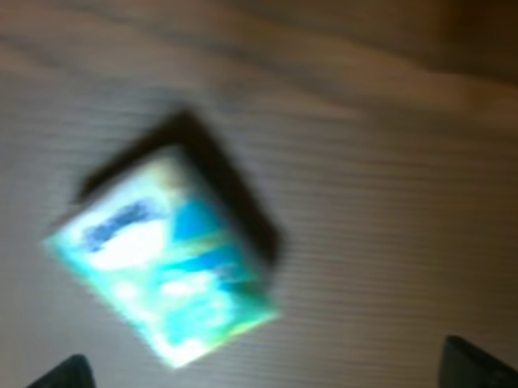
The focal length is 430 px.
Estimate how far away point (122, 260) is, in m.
0.145
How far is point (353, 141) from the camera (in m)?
0.158
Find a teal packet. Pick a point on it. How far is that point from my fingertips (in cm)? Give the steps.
Where the fingertips would meet: at (254, 382), depth ≈ 9.5 cm
Teal packet: at (151, 246), depth ≈ 14.3 cm
Forward = object depth − fingertip depth = 14.3 − 9.5 = 4.8 cm
Right of the fingertips ≈ -3.4 cm
Down from the fingertips ≈ -2.8 cm
Straight-line distance = √(forward² + right² + down²) = √(4.8² + (-3.4)² + (-2.8)²) = 6.5 cm
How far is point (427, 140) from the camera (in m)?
0.159
